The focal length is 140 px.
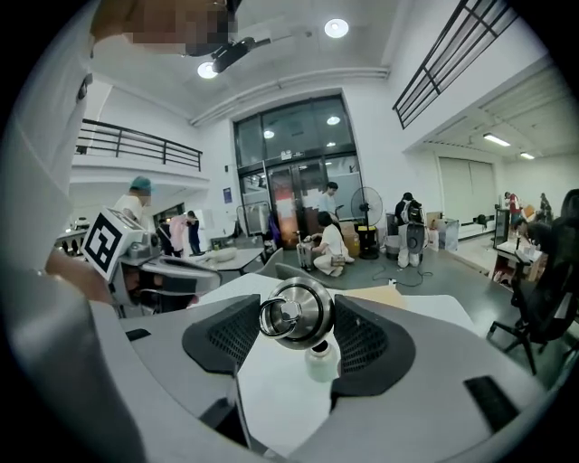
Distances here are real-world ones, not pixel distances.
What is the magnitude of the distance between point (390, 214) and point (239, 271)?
2490mm

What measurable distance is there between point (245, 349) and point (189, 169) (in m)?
3.432

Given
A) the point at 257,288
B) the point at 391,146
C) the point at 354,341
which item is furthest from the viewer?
the point at 391,146

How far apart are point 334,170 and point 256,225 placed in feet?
6.687

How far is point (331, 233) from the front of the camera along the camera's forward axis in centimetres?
198.5

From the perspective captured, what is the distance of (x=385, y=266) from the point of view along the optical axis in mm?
1905

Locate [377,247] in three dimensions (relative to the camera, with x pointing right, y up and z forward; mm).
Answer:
(1558, -316, 2388)

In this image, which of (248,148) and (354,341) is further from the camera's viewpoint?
(248,148)

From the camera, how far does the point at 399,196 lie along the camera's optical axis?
2.281 metres

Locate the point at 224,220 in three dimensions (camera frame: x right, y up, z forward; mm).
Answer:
(-1581, 236, 2812)

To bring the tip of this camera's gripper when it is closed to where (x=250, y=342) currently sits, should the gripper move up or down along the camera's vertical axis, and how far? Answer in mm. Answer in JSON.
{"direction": "down", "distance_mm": 22}

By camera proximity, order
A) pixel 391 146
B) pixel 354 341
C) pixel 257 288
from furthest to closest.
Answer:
pixel 391 146 > pixel 257 288 > pixel 354 341

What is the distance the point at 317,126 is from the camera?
250.4 centimetres

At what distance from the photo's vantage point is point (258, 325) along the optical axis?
0.281ft

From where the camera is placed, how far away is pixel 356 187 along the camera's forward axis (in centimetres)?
266.5

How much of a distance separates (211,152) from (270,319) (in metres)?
3.654

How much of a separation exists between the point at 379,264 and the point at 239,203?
2961mm

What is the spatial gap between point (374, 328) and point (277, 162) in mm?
3146

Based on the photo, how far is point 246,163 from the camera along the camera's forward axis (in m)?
2.845

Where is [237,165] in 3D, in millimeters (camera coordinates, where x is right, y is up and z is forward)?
(-1357, 1499, 2833)

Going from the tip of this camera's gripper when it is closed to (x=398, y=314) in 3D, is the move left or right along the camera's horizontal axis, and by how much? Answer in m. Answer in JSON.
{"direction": "right", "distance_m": 0.059}

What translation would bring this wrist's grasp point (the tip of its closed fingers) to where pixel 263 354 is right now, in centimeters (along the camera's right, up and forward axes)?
(-8.8, -30.4, 20.4)

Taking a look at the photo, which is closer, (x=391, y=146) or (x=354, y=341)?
(x=354, y=341)

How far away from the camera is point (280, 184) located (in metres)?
2.885

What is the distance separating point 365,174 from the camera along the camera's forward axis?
234.6 centimetres

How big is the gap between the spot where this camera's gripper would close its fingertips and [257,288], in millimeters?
668
